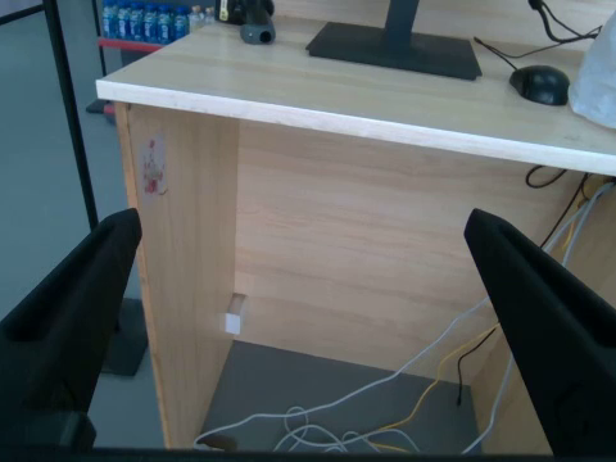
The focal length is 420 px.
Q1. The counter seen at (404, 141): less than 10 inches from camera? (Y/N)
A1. N

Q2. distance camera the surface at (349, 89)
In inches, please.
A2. 18.1

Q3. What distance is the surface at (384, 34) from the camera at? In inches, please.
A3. 24.3

